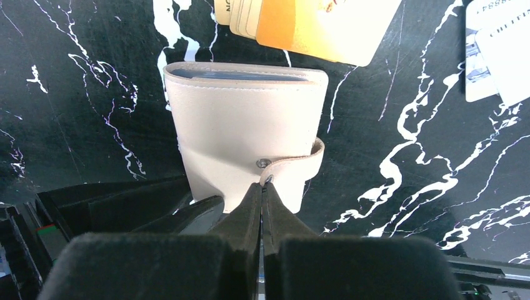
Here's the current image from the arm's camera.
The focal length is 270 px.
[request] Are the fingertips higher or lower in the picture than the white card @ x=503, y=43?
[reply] lower
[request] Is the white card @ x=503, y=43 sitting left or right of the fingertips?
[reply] right
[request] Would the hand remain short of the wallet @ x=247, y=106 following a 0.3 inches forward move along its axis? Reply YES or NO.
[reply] YES
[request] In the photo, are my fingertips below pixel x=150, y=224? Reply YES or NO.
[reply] NO
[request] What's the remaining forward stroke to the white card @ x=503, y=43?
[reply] 3.1 centimeters
